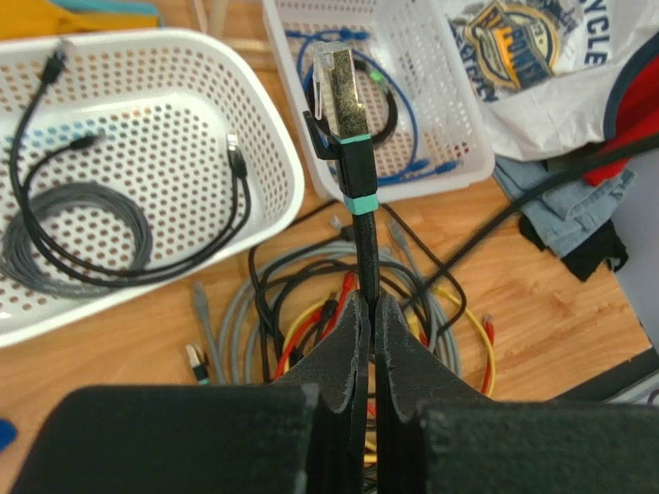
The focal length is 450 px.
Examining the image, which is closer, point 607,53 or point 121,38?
point 121,38

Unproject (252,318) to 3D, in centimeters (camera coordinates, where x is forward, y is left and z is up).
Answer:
(49.7, 8.2, -7.8)

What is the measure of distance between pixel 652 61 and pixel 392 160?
14.38 inches

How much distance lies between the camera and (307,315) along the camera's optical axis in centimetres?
49.1

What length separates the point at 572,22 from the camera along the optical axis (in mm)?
585

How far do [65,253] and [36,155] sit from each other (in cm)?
11.4

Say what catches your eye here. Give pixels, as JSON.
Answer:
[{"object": "black cable", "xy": [368, 248]}]

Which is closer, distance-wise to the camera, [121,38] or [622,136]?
[121,38]

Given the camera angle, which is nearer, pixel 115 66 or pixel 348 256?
pixel 115 66

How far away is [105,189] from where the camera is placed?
478mm

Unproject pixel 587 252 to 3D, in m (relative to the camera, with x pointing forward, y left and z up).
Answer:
(0.700, -0.429, -0.010)

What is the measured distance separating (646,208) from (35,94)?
33.58 inches

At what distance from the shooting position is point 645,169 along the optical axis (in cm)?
70.0

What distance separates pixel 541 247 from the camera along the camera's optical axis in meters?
0.691

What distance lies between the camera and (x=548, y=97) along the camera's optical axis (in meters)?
0.624

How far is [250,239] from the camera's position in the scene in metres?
0.446

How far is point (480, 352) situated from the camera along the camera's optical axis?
571 mm

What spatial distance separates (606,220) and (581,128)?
0.612ft
